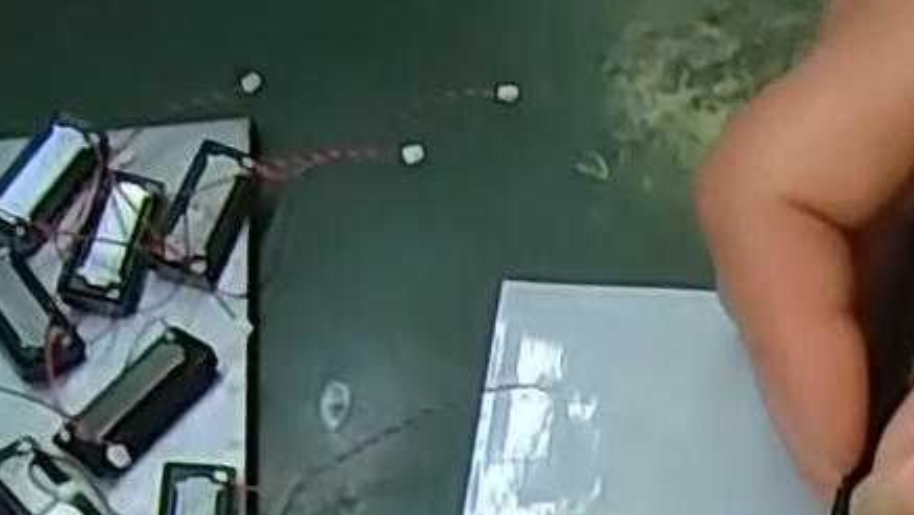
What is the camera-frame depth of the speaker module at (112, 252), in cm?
23.9
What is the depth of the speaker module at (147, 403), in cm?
22.4
